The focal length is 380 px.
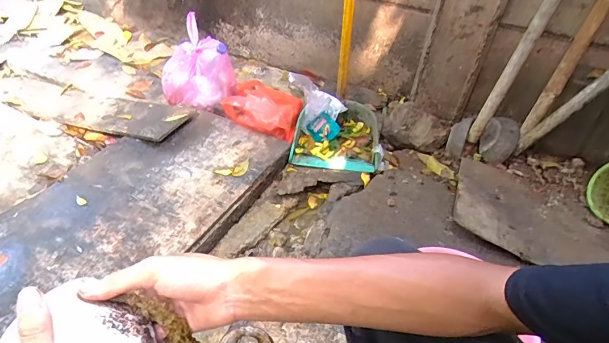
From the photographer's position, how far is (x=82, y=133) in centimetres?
133.9

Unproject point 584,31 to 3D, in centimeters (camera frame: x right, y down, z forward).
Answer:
(79.8, -39.9, 109.4)

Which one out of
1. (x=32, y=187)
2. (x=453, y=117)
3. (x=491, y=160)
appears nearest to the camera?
(x=32, y=187)

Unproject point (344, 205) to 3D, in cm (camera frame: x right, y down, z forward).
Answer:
(11.3, 9.6, 108.6)

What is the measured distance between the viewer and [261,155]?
1182mm

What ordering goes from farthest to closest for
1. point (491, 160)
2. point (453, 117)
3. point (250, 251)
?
point (453, 117) > point (491, 160) > point (250, 251)

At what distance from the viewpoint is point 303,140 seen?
128.3cm

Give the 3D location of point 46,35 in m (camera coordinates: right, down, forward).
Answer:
(-1.173, -0.618, 1.743)

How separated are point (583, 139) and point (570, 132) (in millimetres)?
58

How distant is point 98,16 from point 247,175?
138.1 cm

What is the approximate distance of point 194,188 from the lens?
104.5 cm

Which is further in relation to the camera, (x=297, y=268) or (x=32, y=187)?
(x=32, y=187)

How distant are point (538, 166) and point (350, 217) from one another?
671mm

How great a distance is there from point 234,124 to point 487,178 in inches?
32.54

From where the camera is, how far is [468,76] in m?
1.335

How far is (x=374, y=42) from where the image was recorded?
1463 mm

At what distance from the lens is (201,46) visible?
1.279 metres

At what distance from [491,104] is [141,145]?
1082 millimetres

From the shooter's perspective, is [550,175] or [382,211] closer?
[382,211]

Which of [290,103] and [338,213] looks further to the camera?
[290,103]

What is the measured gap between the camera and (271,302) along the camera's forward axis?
1.097 feet

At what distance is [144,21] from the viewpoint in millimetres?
1822

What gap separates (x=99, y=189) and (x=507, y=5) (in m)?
1.344
